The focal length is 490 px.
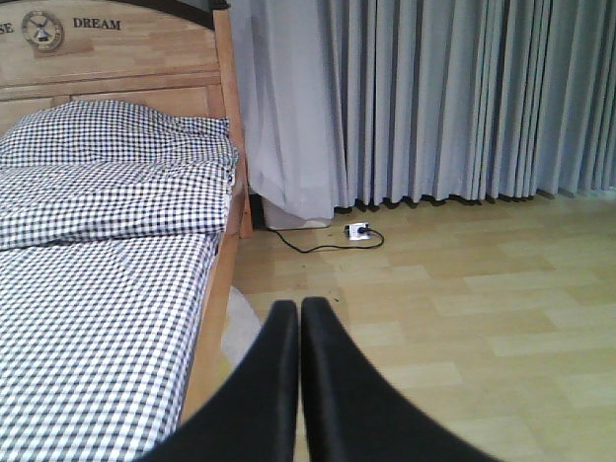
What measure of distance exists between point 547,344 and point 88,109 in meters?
1.882

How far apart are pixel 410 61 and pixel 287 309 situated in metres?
2.406

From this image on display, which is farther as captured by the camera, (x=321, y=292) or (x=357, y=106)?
(x=357, y=106)

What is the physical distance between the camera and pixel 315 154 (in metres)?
2.298

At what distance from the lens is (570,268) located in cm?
200.1

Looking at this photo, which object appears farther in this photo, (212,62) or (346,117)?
(346,117)

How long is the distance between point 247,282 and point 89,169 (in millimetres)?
748

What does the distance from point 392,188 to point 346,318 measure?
3.286 ft

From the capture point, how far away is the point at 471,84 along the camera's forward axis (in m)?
2.380

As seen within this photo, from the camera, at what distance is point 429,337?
1.643 m

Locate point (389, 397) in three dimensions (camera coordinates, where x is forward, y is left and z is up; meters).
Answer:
(0.078, -0.013, -0.026)

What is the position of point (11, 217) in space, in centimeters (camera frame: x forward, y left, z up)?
(129.6, 78.5, 3.6)

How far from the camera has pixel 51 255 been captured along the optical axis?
1.231m

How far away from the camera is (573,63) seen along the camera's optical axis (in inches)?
92.67

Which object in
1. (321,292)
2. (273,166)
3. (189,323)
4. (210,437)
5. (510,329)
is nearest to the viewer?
(210,437)

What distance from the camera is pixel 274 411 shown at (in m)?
0.074

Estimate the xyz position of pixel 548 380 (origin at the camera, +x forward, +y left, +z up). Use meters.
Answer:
(1.360, -0.642, -0.399)

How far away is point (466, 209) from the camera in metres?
2.566

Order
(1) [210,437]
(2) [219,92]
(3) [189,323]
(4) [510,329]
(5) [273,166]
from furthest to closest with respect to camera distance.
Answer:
(5) [273,166] → (2) [219,92] → (4) [510,329] → (3) [189,323] → (1) [210,437]

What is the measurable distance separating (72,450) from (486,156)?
7.521 feet

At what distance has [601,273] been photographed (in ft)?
6.400

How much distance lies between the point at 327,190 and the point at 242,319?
85.9cm

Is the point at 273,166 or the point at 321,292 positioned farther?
the point at 273,166
